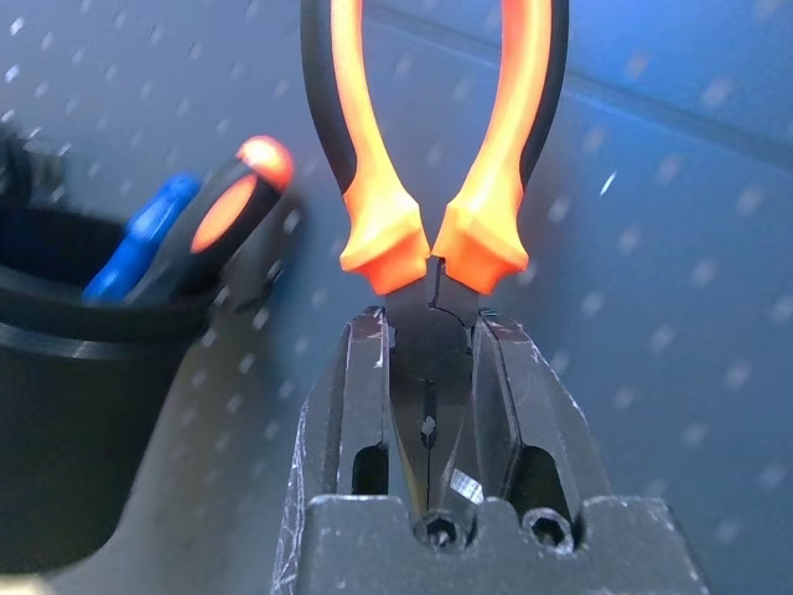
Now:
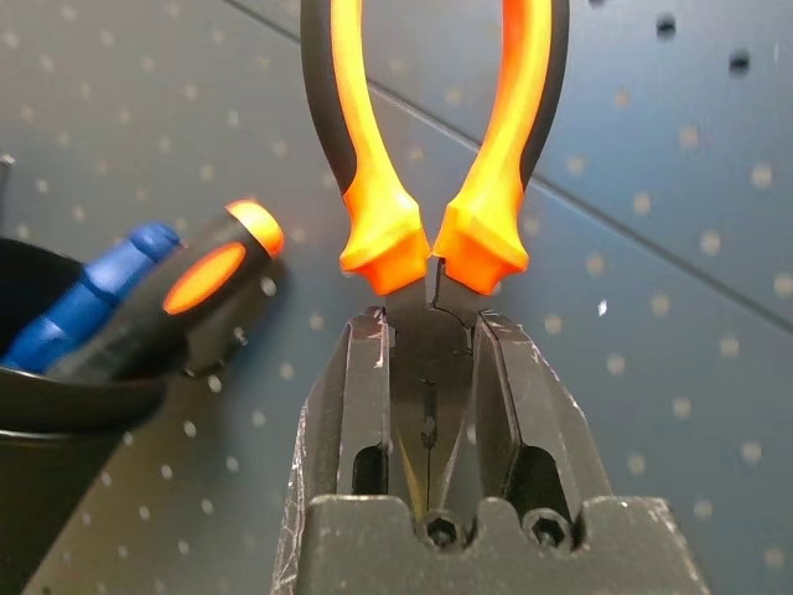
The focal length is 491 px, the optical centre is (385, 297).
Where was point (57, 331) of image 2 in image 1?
[112, 280]
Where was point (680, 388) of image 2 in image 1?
[700, 257]
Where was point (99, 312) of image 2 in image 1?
[144, 260]
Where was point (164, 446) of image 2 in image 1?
[227, 383]
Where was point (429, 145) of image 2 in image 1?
[417, 57]
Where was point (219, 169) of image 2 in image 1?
[233, 121]
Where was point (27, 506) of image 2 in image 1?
[106, 418]
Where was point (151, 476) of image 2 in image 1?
[221, 410]
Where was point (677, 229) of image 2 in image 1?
[679, 91]
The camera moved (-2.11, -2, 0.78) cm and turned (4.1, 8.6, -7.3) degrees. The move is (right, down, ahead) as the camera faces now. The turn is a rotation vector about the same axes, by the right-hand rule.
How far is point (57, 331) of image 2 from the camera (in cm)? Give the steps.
Match in image 1: (112, 280)
Lens distortion: small
Corrected for the turn = (112, 280) rotated by (-4.1, -8.6, 7.3) degrees = (10, 272)
Parallax in y = 272 - 331 = -59 px
Pixels from centre = 272 - 297 = -25 px
Depth = (focal length * move down - pixels from centre * move ahead) / parallax = (491 * (-2) - (-25) * 0.78) / (-59) = (-982 - (-19.5)) / (-59) = -962.5 / (-59) = 16.3 cm
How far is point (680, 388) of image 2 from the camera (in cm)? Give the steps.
Match in image 1: (700, 257)
Lens distortion: small
Corrected for the turn = (700, 257) rotated by (-4.1, -8.6, 7.3) degrees = (605, 327)
Parallax in x = 605 - 680 = -75 px
Pixels from centre = 605 - 385 = 220 px
Depth = (focal length * move right - pixels from centre * move ahead) / parallax = (491 * (-2.11) - 220 * 0.78) / (-75) = (-1036.01 - 171.6) / (-75) = -1207.61 / (-75) = 16.1 cm
